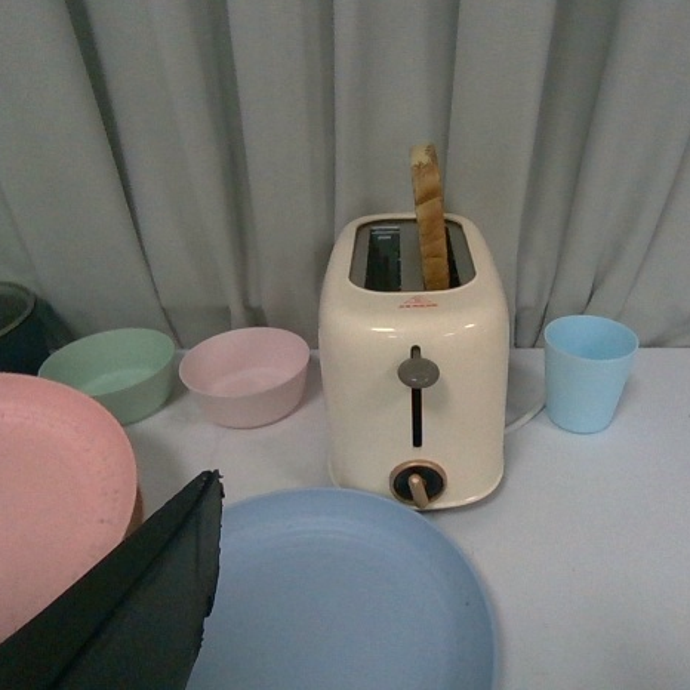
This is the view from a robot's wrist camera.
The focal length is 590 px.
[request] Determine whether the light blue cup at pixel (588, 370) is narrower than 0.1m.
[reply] yes
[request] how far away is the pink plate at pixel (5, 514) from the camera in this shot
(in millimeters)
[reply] 392mm
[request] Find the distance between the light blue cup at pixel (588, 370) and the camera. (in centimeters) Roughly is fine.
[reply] 47cm
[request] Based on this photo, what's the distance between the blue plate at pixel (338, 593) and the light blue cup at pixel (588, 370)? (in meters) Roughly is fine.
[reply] 0.25m
